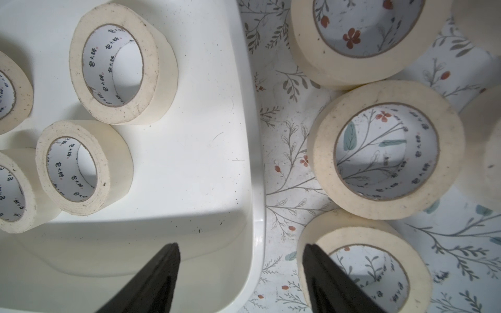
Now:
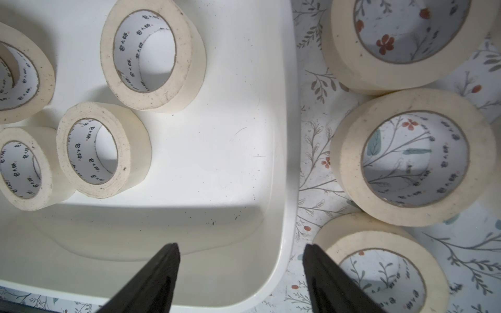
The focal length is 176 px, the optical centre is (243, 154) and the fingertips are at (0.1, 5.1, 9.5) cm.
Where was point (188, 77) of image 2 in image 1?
[157, 88]
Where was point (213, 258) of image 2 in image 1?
[199, 266]
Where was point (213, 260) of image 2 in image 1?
[199, 268]
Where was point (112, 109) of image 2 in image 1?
[87, 125]
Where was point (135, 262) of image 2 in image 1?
[122, 276]
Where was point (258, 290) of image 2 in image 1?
[238, 294]
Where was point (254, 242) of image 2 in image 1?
[237, 246]
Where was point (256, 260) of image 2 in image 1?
[237, 265]
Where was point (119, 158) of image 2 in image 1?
[98, 174]
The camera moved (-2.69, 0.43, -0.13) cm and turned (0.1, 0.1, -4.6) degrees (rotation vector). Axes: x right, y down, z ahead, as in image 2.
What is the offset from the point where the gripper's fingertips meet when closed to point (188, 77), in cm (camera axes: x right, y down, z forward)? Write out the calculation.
Match in image 1: (157, 88)
Lens distortion: small
Corrected for the turn = (157, 88) rotated by (-0.1, -0.1, 4.6) degrees = (162, 82)
Shift in x = 162 − 188 = -26 px
Pixels from centre = 162 − 243 = -81 px
Depth = (focal length × move right − pixels from centre × move ahead) / shift = (176 × (-2.69) − (-81) × (-0.13)) / (-26) = (-473.44 − 10.53) / (-26) = -483.97 / (-26) = 18.6 cm
Right of the camera ≈ -5.8 cm
Down from the camera ≈ -7.5 cm
Offset = (right, down, depth) − fingertips = (-5.8, -7.5, 18.6) − (0.1, 5.1, 9.5) = (-5.9, -12.6, 9.1) cm
Between the fingers? no
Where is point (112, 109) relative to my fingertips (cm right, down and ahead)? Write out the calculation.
Match in image 1: (87, 125)
Lens distortion: small
Corrected for the turn = (87, 125) rotated by (-0.1, -0.1, 4.6) degrees = (89, 113)
Shift in x = 89 − 112 = -23 px
Pixels from centre = 89 − 243 = -154 px
Depth = (focal length × move right − pixels from centre × move ahead) / shift = (176 × (-2.69) − (-154) × (-0.13)) / (-23) = (-473.44 − 20.02) / (-23) = -493.46 / (-23) = 21.5 cm
Right of the camera ≈ -16.1 cm
Down from the camera ≈ -5.1 cm
Offset = (right, down, depth) − fingertips = (-16.1, -5.1, 21.5) − (0.1, 5.1, 9.5) = (-16.2, -10.2, 12.0) cm
Between the fingers? no
